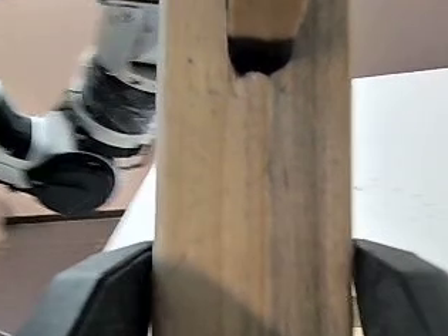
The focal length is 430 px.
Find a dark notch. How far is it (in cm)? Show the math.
Pixel: (259, 53)
Opposite edges: (230, 56), (291, 59)
Apparent size = sqrt((291 - 230)^2 + (59 - 56)^2) = 61 px
Physical size ≈ 1.3 cm
Depth = focal length * physical size / apparent size = 430 * 1.3 / 61 = 9.2 cm
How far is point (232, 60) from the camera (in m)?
0.09
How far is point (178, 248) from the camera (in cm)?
8.7
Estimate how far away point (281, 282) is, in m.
0.09
